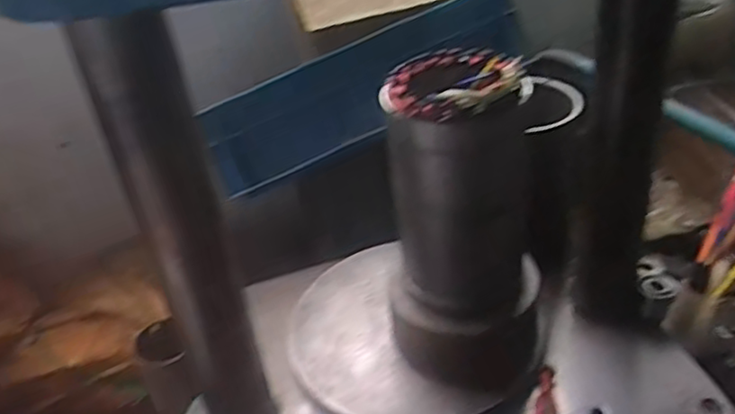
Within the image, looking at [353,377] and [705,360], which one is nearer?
[353,377]

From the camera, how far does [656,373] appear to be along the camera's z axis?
65.6cm

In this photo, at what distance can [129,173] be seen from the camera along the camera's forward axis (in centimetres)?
48.0

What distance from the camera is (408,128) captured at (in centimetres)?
53.0

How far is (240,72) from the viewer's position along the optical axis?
1.08 meters

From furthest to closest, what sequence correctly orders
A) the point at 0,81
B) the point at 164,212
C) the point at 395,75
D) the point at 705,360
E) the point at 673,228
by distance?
the point at 0,81
the point at 673,228
the point at 705,360
the point at 395,75
the point at 164,212

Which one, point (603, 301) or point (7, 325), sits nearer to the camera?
point (603, 301)

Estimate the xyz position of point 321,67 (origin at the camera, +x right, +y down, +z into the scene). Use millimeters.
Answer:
(-58, -178, 858)

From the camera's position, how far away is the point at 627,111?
0.60 meters

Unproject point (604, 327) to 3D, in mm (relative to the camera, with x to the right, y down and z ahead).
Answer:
(248, 126, 700)

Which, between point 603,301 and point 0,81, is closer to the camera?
point 603,301

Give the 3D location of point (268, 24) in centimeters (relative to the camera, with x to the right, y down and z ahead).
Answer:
(-15.3, -28.3, 104.9)

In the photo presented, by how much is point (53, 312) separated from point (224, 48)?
49.4cm

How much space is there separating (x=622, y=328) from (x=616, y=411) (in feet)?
0.31

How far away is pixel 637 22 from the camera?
1.786 ft

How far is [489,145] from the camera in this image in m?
0.53

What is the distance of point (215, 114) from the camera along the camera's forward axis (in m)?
0.84

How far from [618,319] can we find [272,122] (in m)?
0.47

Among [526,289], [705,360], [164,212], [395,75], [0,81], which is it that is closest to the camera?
[164,212]

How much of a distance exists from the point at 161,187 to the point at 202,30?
0.62m

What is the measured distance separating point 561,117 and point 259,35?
0.53 metres

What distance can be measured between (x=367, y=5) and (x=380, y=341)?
42.6 centimetres

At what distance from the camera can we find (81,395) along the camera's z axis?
3.294 ft
